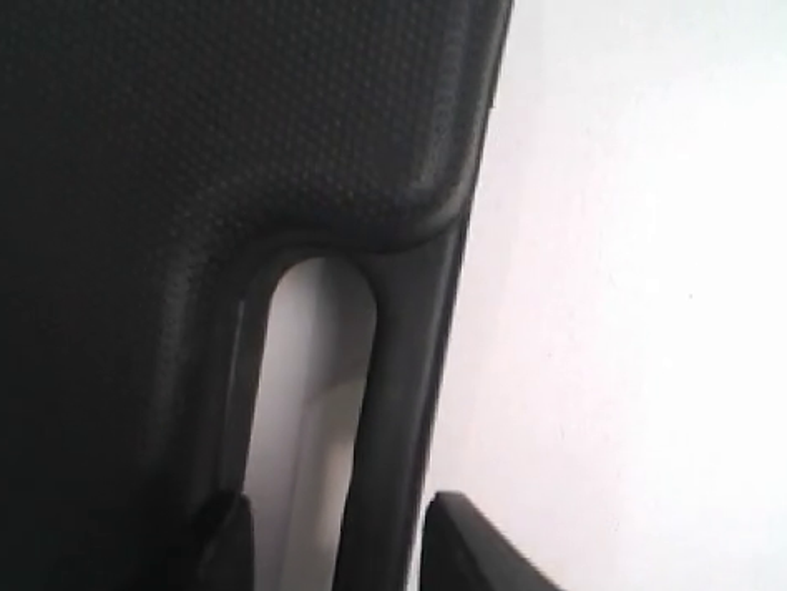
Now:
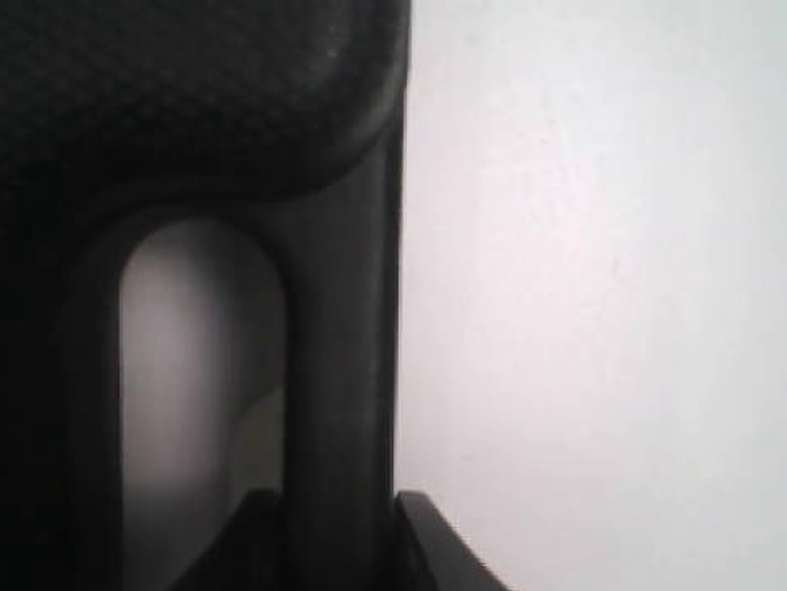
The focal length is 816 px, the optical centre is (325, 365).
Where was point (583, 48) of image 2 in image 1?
out of view
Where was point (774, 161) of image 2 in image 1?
out of view
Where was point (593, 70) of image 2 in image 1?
out of view
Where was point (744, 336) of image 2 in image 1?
out of view
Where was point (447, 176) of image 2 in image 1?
out of view
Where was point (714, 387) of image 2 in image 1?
out of view
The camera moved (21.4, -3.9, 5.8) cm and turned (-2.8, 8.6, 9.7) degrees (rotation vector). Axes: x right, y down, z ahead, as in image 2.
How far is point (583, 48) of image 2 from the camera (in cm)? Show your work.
In image 1: out of view, so can't triangulate
Depth by eye ≈ 13.0 cm
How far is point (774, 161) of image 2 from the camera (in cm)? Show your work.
In image 1: out of view, so can't triangulate
Depth by eye ≈ 13.3 cm
